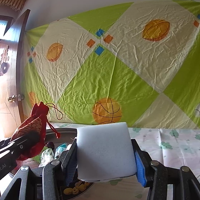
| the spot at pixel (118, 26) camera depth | 430 millimeters. |
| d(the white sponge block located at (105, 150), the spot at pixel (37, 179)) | 64 millimeters. |
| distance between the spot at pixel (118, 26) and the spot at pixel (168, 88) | 361 millimeters. |
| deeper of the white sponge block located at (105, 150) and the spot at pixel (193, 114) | The spot at pixel (193, 114). |
